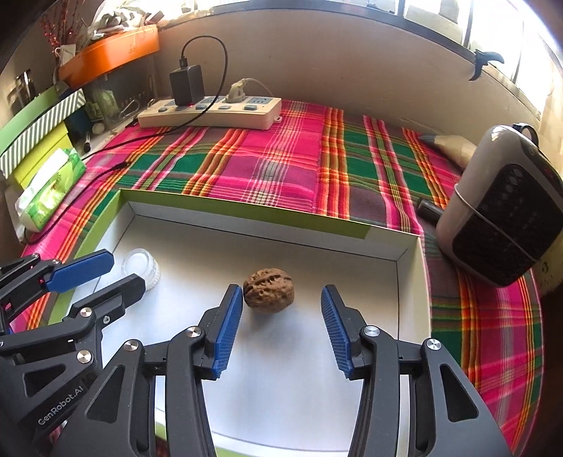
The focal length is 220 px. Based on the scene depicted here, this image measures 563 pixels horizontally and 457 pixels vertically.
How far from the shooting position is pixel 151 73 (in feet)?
1.106

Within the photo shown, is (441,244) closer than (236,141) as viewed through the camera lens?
Yes

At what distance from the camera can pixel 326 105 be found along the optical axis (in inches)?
14.08

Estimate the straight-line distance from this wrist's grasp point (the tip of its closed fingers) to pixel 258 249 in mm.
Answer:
41

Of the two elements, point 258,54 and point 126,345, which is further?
point 258,54

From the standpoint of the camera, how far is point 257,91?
328 millimetres

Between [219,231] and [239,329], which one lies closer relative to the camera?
[239,329]

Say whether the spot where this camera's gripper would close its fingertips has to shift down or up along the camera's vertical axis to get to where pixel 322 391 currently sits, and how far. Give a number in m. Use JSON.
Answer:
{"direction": "down", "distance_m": 0.055}

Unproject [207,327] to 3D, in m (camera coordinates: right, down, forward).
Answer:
(-0.030, 0.038, 0.081)

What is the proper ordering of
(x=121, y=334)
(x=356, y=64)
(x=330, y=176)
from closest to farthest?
(x=121, y=334) < (x=330, y=176) < (x=356, y=64)

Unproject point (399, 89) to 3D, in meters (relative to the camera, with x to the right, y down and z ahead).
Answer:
(0.217, -0.267, 0.281)

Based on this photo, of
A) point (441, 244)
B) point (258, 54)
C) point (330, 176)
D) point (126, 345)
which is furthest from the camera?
point (258, 54)

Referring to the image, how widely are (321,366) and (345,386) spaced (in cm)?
2.1

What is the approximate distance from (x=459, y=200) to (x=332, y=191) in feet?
0.384

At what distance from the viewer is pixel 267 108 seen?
25.7 cm

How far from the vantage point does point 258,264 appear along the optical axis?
14.9 centimetres

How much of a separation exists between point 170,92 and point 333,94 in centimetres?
38.5

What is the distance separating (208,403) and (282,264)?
0.106 metres

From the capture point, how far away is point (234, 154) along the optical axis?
22.7cm

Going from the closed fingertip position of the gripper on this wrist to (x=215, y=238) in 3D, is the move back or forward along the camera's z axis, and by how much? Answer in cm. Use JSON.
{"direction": "forward", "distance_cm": 3.0}

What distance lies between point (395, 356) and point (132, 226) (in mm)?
211

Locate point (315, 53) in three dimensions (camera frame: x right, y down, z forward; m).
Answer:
(0.064, -0.330, 0.286)

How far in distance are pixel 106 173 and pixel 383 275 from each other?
1.130ft

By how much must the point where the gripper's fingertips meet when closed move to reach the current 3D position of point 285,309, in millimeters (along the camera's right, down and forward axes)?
(2, 10, 2)

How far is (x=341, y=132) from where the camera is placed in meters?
0.275

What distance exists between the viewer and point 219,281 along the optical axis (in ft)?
0.463

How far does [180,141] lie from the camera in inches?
10.18
